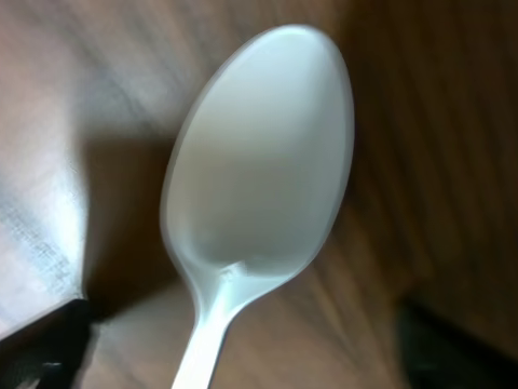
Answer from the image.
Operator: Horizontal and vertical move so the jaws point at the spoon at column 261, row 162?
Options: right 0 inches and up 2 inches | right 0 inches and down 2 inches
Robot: right 0 inches and up 2 inches
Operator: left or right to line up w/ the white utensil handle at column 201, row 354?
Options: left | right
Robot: left
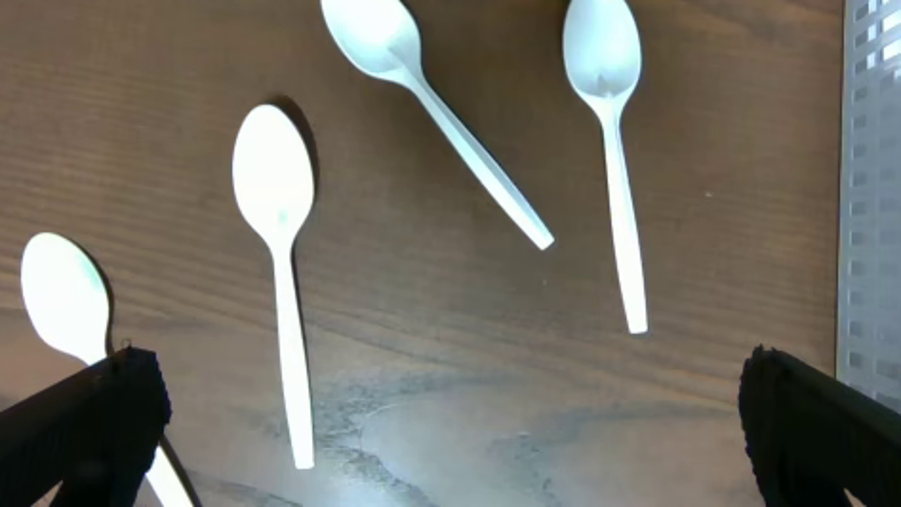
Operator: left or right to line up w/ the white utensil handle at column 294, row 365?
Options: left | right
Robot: left
